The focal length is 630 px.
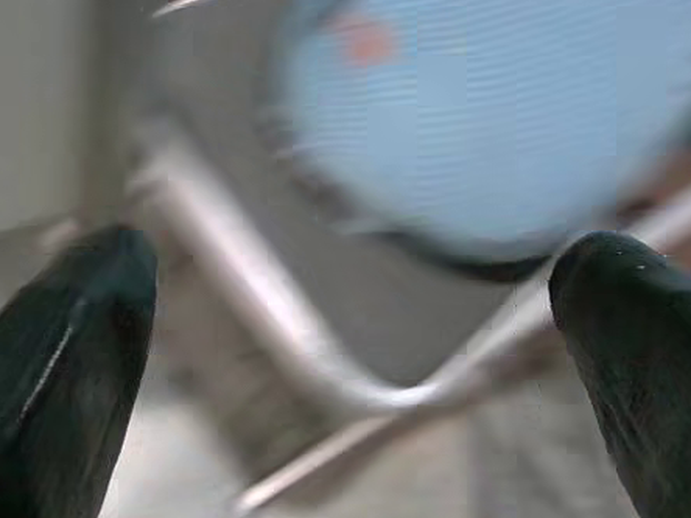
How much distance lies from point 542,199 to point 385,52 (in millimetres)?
137

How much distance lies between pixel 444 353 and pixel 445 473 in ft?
1.60

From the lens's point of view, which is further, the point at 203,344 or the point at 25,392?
the point at 203,344

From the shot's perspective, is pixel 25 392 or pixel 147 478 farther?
pixel 147 478

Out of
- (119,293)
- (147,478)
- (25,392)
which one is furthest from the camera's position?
(147,478)

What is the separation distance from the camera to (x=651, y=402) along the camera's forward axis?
7.9 cm

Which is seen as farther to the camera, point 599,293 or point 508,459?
point 508,459

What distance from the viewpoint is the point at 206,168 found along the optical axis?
43.0 cm

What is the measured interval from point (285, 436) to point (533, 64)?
1.964 feet

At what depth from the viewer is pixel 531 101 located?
0.38 meters

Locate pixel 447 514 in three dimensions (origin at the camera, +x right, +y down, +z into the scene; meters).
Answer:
(0.131, 0.330, 0.848)

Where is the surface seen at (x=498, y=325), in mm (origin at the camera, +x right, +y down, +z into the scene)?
(108, 47, 457)

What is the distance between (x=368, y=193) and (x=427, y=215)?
0.142ft

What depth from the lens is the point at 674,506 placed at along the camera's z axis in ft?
0.25

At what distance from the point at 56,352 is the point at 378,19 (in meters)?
0.37

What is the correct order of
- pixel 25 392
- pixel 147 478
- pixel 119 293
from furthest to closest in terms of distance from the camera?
1. pixel 147 478
2. pixel 119 293
3. pixel 25 392

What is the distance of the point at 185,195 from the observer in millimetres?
431

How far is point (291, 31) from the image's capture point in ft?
1.39

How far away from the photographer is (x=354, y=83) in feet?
1.34

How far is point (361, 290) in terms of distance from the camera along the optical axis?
1.417 ft

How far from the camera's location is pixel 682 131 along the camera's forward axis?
392mm

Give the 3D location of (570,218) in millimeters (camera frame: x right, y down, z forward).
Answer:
(146, -27, 417)
